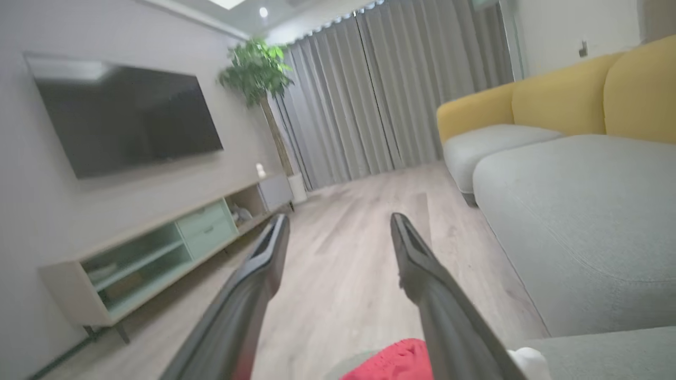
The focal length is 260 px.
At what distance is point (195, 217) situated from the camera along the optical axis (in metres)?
1.773

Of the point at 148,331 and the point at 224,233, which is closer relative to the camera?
the point at 148,331

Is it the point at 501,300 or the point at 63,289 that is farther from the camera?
the point at 63,289

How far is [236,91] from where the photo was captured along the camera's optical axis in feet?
9.668

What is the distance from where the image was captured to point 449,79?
307.0 cm

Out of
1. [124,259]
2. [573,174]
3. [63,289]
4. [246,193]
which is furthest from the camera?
[246,193]

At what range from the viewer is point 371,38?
3.162m

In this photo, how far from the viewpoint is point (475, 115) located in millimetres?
2362

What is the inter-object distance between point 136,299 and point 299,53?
333.1 centimetres

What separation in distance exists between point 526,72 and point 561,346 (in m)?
3.086

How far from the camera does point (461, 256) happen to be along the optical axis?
1.151 metres

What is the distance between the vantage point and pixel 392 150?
11.434ft

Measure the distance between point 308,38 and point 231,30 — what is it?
955 mm

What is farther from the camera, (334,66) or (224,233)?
(334,66)

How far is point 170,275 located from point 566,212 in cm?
189.9

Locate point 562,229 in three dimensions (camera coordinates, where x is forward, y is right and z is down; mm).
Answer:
(538, 481, 61)

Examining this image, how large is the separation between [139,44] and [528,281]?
9.286 feet

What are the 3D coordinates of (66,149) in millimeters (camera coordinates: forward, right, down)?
(1367, -1517, -293)

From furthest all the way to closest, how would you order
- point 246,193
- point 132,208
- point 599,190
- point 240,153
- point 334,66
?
point 334,66
point 240,153
point 246,193
point 132,208
point 599,190

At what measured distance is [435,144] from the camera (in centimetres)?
332.3

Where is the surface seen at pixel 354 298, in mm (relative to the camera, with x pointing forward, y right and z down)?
(1107, 67, 420)

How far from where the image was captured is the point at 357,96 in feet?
11.164

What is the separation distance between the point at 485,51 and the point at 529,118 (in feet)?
4.898
